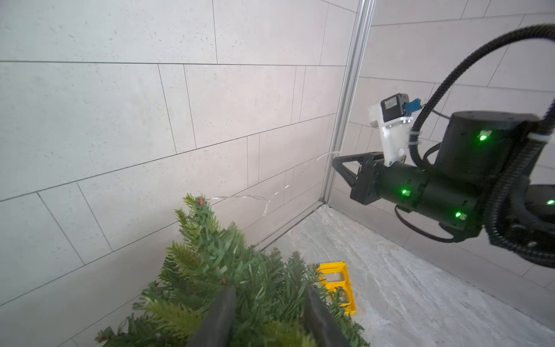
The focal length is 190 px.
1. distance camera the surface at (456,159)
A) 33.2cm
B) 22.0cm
B
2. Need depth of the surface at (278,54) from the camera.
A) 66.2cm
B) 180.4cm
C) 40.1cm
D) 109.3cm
C
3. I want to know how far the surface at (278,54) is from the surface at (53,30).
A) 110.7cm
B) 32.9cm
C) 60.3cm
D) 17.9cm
B
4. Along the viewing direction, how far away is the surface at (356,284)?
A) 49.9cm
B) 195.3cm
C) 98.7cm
A
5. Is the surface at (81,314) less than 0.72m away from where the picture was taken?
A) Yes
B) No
A
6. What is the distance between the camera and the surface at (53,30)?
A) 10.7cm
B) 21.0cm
B
